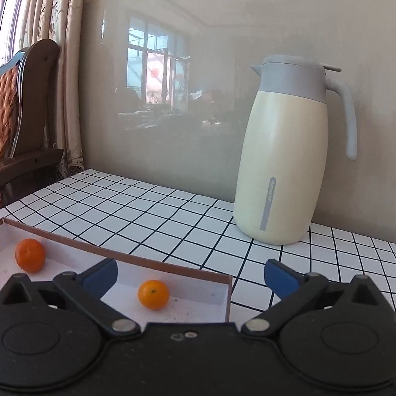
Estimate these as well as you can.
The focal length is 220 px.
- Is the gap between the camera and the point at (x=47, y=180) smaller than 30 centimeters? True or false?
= false
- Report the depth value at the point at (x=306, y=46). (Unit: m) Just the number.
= 0.315
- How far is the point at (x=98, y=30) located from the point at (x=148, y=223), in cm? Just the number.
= 56.5
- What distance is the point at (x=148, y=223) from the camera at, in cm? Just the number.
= 36.3
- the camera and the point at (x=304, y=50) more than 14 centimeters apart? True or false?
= true
